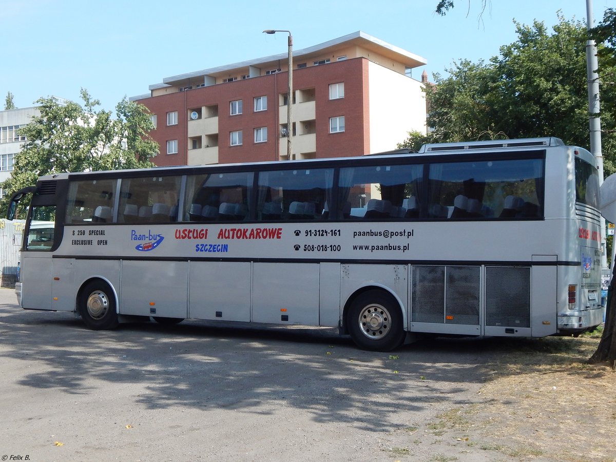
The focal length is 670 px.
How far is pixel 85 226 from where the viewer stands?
598 inches

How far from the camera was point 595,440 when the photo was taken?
20.1 feet

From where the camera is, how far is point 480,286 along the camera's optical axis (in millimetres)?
11180

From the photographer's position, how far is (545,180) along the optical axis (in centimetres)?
1084

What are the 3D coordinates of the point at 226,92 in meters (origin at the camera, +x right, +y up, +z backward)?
(-6.63, 11.31, -54.88)

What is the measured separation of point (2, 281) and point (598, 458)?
104 ft

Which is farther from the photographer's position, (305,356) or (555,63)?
(555,63)

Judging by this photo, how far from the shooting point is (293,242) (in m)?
12.9

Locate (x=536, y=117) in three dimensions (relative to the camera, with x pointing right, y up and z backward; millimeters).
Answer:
(8386, 4179, -24766)

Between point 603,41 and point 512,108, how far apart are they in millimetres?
12431

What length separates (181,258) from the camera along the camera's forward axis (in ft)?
46.2

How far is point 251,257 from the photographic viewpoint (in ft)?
43.7

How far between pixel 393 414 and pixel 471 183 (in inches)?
202

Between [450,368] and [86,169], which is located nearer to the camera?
[450,368]

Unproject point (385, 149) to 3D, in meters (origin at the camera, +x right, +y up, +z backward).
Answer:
(5.56, 5.81, -48.16)

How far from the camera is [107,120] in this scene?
39156mm

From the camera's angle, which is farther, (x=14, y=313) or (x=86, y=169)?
(x=86, y=169)

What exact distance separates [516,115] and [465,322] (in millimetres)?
15224

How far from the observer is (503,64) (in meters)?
26.5

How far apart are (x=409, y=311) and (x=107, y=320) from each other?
6.99m

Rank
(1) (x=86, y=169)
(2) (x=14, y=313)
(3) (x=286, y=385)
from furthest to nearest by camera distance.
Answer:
(1) (x=86, y=169), (2) (x=14, y=313), (3) (x=286, y=385)

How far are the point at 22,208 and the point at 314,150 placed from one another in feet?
66.4

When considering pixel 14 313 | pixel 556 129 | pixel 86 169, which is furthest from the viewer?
pixel 86 169
